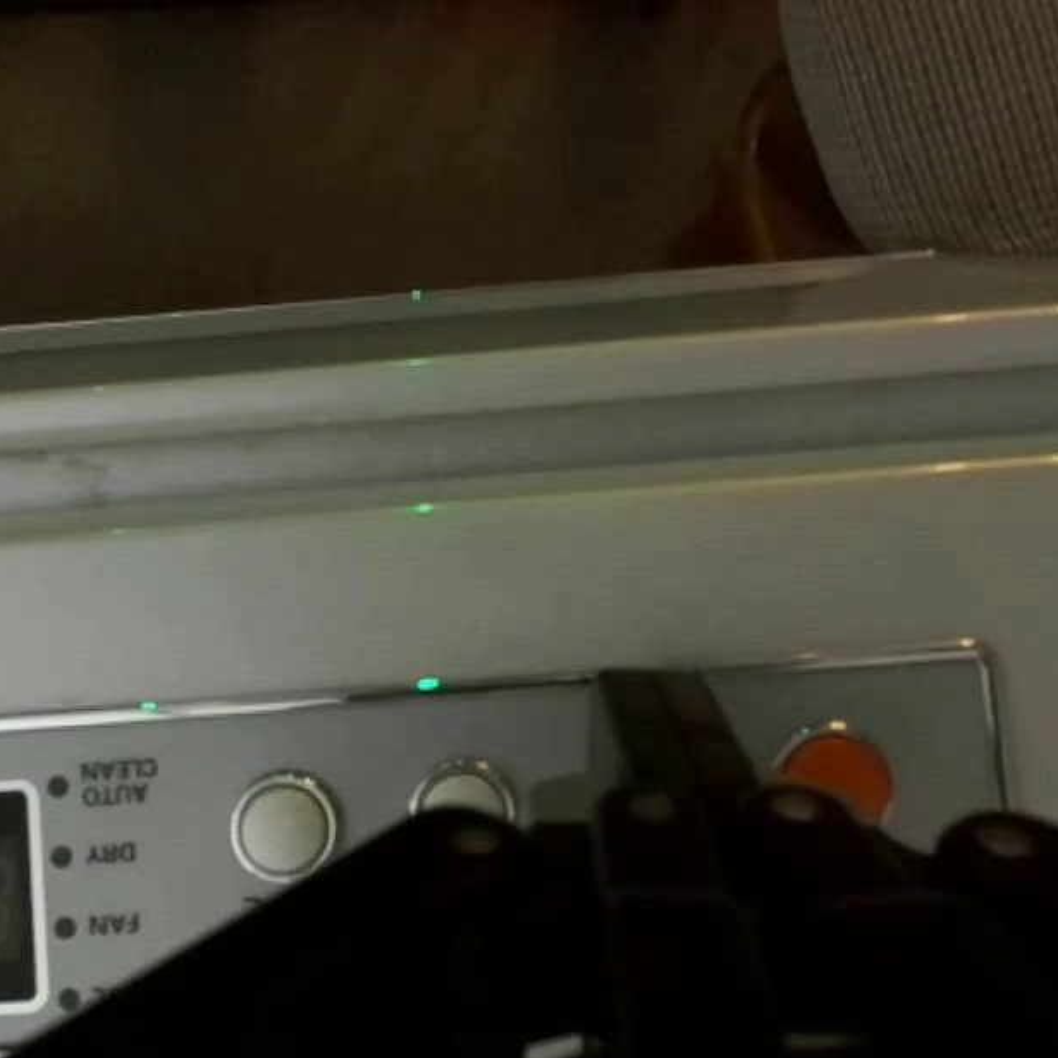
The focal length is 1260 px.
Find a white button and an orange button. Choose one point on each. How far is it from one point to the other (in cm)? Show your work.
White button: at (288, 811), depth: about 18.1 cm
Orange button: at (830, 759), depth: about 17.7 cm
Difference across the image: about 7.7 cm
Depth difference = 18.1 - 17.7 = 0.4 cm
Straight-line distance = sqrt(difference across the image^2 + depth difference^2) = sqrt(7.7^2 + 0.4^2) = 7.7 cm
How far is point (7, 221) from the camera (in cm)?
97.9
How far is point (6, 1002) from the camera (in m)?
0.18
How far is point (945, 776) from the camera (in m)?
0.18
